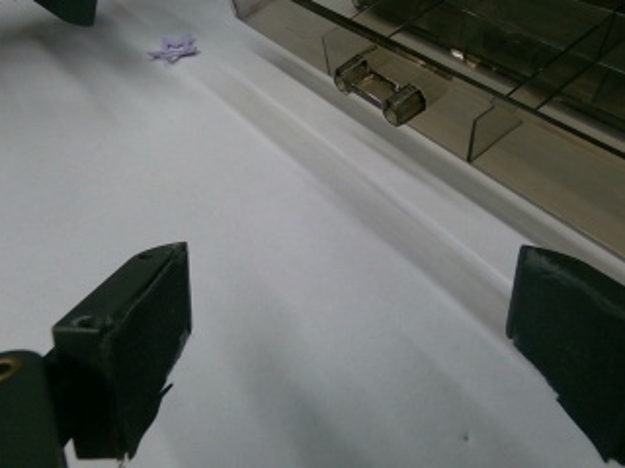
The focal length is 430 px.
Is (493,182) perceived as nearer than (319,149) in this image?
Yes

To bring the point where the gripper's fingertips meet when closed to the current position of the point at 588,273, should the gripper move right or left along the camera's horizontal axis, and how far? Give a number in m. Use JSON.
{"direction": "right", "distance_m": 0.044}

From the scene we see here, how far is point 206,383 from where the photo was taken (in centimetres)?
13.0

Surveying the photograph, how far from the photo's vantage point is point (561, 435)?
0.365ft

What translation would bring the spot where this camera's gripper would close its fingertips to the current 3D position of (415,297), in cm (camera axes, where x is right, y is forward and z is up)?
(2.6, 2.8, -1.4)

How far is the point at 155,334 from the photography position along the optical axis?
7.2 centimetres

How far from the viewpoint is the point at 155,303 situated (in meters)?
0.07

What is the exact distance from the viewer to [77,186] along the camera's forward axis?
0.631 feet

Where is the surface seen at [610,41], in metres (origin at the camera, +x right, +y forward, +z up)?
(0.114, 0.162, 0.074)

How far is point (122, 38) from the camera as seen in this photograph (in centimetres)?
27.5

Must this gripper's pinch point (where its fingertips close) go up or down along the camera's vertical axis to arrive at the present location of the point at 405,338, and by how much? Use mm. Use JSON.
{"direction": "down", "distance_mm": 26}

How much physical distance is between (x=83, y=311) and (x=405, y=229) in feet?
0.39

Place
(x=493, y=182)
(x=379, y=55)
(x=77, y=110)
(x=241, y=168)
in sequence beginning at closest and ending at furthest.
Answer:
(x=379, y=55), (x=493, y=182), (x=241, y=168), (x=77, y=110)

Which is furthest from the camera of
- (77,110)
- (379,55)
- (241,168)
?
(77,110)

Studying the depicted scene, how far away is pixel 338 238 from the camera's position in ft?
0.52

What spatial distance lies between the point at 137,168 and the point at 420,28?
0.17 metres

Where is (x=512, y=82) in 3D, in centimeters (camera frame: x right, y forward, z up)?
(9.6, 20.4, 7.3)

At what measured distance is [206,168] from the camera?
0.621 ft

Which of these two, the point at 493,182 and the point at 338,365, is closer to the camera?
the point at 338,365

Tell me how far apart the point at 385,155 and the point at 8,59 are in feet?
0.86

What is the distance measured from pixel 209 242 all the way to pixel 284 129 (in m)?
0.07

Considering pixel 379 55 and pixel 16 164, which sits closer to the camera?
pixel 379 55

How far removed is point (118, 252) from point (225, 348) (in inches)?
2.51

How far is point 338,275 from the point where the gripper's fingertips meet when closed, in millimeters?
37

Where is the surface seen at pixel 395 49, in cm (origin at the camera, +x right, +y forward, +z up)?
(2.6, 13.4, 5.8)

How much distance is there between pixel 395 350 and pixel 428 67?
0.282 feet

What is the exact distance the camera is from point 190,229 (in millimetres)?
169
